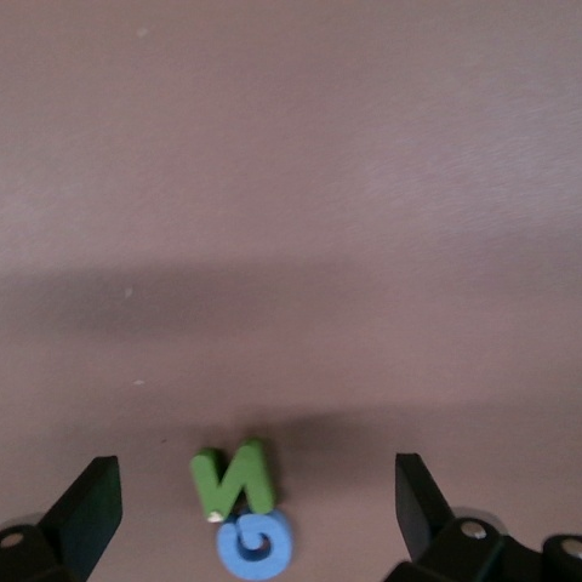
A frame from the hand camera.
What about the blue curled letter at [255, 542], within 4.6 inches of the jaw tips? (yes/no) yes
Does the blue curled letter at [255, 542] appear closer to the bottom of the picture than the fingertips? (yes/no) yes
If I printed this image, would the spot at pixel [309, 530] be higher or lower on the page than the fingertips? lower
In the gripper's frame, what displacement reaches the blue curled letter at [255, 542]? 0.1 inches left / 2.1 inches down / 1.4 inches forward
